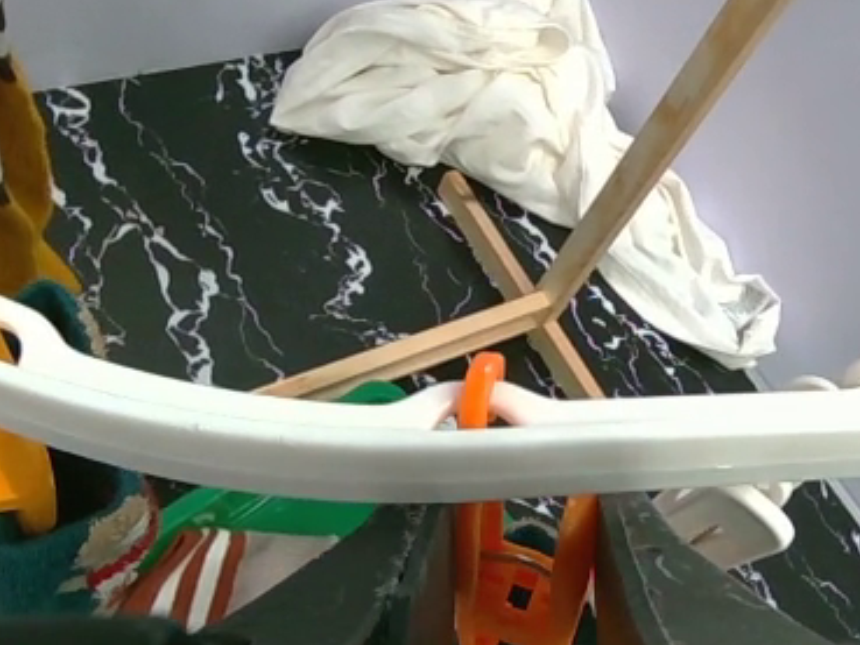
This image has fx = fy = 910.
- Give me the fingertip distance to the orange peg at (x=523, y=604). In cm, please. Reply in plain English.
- Measured from the fingertips, the orange peg at (x=523, y=604) is 2.0 cm away.
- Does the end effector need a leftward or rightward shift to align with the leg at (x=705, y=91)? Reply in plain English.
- To bring the tool in line with the leg at (x=705, y=91), nudge it right.
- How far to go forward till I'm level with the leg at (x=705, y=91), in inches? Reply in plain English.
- In the gripper's forward direction, the gap from the tips to the leg at (x=705, y=91) measures 13.6 in.
